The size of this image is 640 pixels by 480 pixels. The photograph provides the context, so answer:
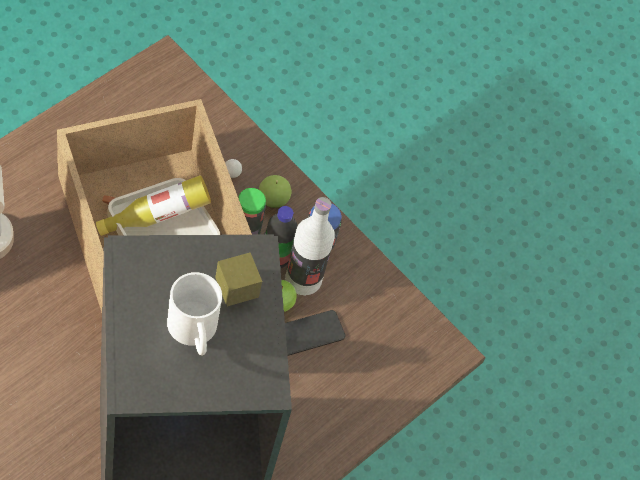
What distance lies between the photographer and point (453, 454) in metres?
3.99

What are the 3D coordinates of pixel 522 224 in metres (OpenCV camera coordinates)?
(0.576, -0.044, 4.365)

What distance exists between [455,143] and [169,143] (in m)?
1.45

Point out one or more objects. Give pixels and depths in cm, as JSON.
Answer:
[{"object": "mug", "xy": [194, 310], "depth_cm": 236.1}]

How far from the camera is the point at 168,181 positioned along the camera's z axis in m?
3.17

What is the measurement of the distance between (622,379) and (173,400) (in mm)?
2148

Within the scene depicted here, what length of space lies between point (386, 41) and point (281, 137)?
48.8 cm

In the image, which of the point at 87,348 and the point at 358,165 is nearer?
the point at 87,348

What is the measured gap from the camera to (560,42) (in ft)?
15.46

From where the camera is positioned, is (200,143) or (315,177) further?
(315,177)

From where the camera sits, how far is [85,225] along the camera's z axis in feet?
9.78

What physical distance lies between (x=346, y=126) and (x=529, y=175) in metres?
0.55

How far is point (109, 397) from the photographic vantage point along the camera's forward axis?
2275 millimetres

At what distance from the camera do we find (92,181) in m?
3.20

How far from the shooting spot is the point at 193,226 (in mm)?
3144

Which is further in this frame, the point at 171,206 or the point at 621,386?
the point at 621,386

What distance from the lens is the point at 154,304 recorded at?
2.36 meters

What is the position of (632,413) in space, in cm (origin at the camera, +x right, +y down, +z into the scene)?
(83.8, 46.5, 411.5)
